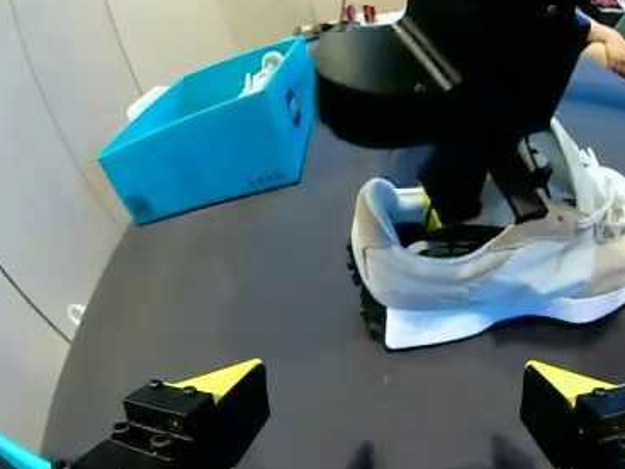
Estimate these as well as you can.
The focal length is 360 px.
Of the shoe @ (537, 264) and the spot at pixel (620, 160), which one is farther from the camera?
The spot at pixel (620, 160).
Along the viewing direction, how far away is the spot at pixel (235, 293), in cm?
37.2 cm.
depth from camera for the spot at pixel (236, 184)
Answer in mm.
499 mm.
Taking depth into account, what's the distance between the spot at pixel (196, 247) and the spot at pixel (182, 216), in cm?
9.8 cm.
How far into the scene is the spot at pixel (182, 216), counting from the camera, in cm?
53.5 cm.
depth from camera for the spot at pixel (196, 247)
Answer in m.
0.462 m.
